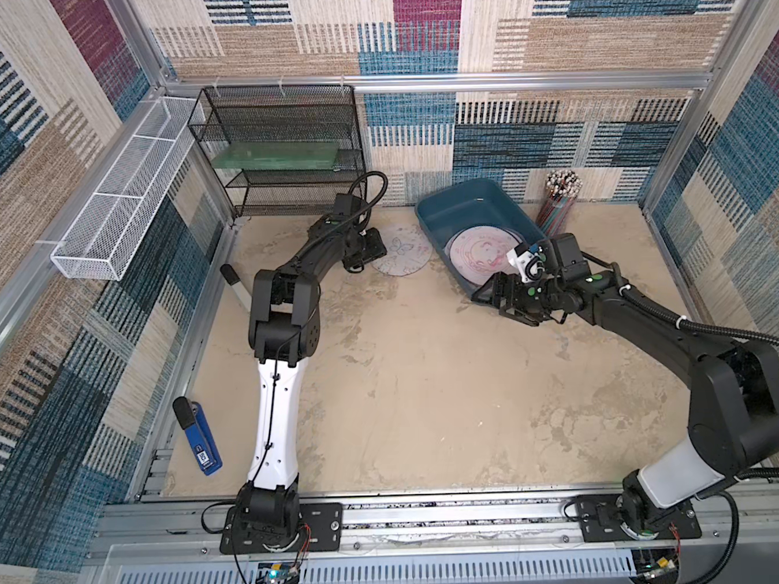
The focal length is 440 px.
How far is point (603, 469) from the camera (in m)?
0.809
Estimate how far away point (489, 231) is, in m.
1.110
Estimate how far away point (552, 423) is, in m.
0.861
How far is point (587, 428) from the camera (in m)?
0.855
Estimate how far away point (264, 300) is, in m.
0.652
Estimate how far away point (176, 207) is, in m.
1.022
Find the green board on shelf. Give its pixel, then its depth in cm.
(240, 156), 99.7 cm
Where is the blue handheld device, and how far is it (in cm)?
(190, 413), 83.7 cm
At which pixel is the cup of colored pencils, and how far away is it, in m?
(563, 185), 1.029 m
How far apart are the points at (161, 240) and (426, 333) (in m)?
0.617
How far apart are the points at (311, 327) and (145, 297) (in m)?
0.469
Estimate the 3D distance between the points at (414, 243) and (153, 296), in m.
0.604
